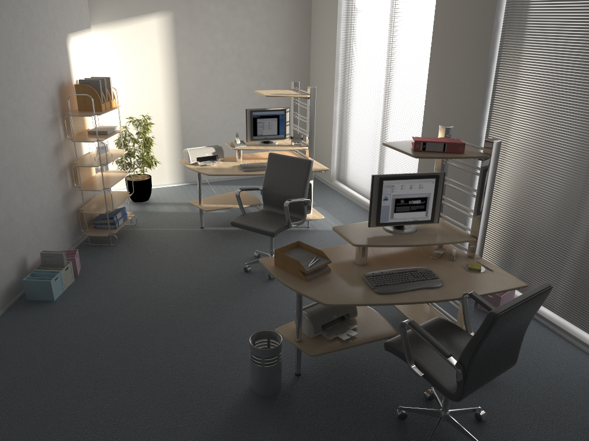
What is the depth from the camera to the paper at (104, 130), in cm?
534.9
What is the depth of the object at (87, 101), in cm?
506.7
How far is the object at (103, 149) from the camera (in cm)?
532.1
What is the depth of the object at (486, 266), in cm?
344.3
